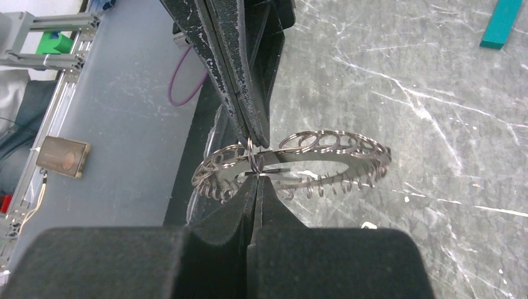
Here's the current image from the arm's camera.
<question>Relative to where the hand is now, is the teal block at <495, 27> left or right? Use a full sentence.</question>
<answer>Relative to the end effector, the teal block at <495, 27> falls on the right.</answer>
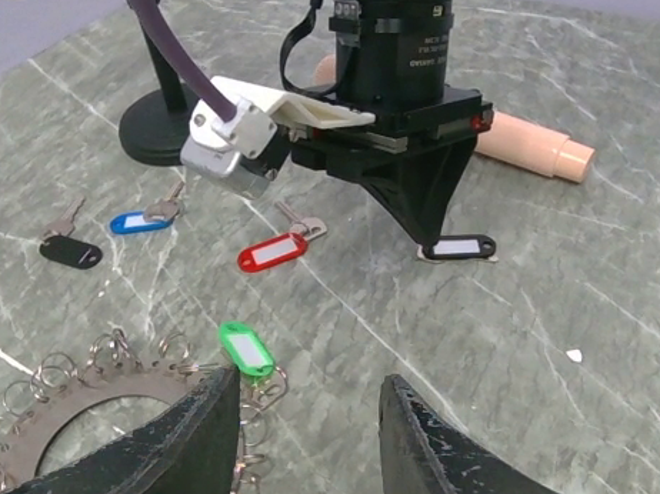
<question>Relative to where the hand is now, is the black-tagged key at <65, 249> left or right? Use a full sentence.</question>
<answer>Relative to the end effector, the black-tagged key at <65, 249> falls on the left.</answer>
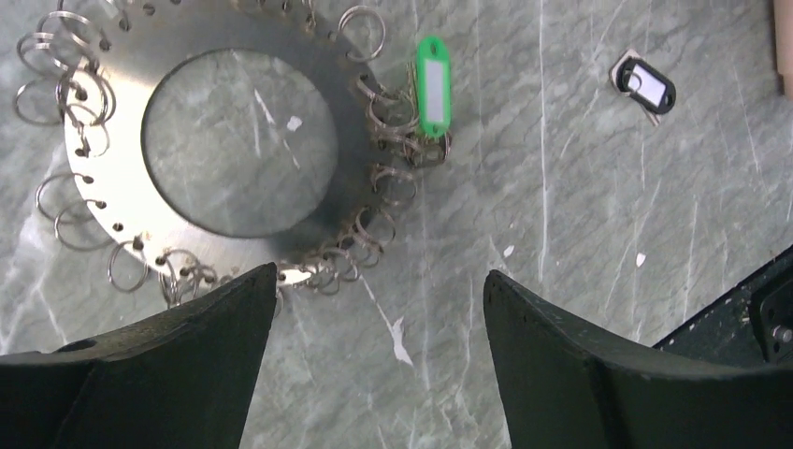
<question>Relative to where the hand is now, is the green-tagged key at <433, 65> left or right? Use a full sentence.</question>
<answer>Relative to the end effector, the green-tagged key at <433, 65> falls on the right.</answer>
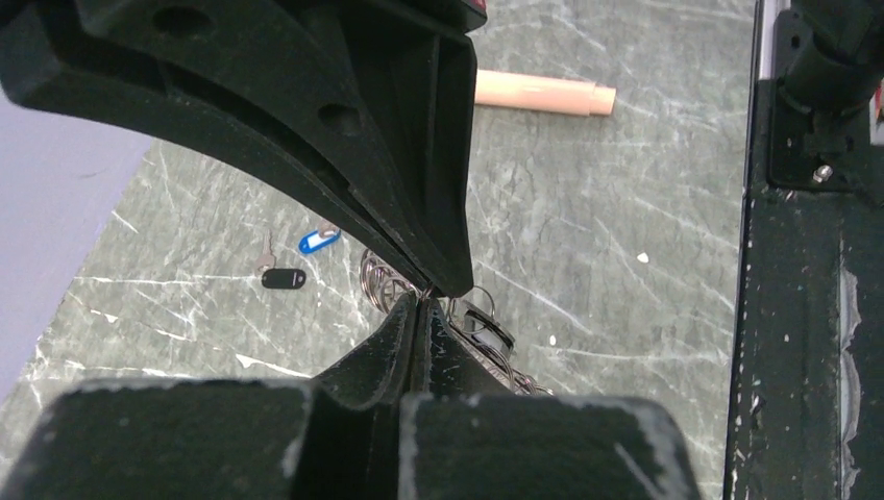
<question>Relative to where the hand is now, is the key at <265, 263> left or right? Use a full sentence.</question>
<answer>Relative to the end effector, the key at <265, 263> falls on the left.</answer>
